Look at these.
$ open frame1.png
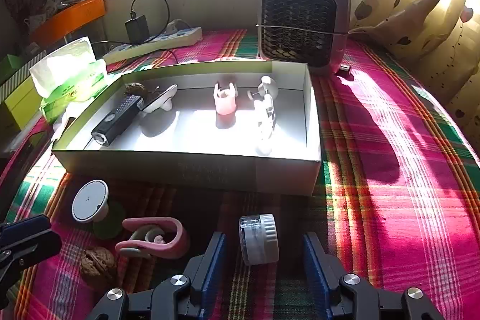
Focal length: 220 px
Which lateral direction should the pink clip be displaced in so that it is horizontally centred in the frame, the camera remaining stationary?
Right.
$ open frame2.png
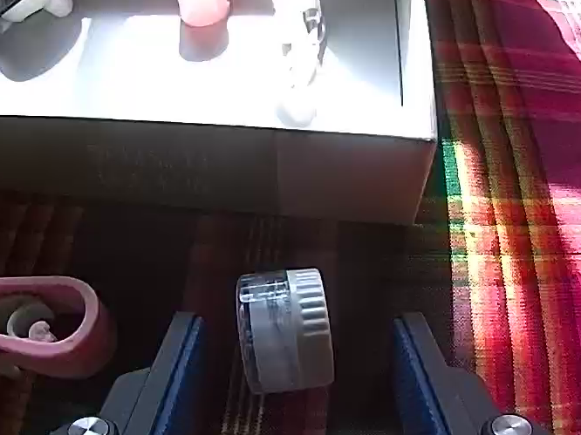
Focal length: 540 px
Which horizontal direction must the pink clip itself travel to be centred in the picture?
Right.
